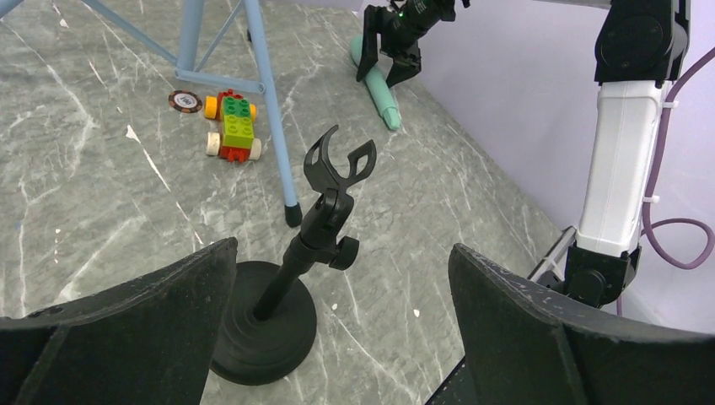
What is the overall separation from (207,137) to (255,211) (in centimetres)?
10.3

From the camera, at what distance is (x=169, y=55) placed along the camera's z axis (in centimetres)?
46.1

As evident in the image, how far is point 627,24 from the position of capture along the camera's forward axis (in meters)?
0.358

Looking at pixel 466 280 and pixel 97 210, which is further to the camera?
pixel 97 210

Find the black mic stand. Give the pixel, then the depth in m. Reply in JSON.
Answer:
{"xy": [261, 333], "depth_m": 0.321}

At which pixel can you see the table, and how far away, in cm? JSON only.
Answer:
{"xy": [101, 169], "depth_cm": 36.3}

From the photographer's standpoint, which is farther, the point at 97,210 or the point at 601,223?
the point at 601,223

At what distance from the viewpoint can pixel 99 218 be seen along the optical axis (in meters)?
0.335

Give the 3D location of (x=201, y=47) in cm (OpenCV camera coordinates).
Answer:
(-23.5, -23.7, 54.6)

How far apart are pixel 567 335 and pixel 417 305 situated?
1.280 feet

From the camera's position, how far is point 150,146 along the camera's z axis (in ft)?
1.329

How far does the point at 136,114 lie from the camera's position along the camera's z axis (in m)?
0.422

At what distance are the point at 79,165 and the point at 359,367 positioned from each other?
0.342 meters

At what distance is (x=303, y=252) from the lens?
0.791 feet

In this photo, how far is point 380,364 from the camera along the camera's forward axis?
0.375m

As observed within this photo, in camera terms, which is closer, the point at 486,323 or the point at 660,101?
the point at 486,323

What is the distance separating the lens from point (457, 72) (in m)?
0.788

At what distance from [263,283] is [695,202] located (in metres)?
0.692

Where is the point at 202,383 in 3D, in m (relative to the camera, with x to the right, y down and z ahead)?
(-0.051, 0.059, 0.119)
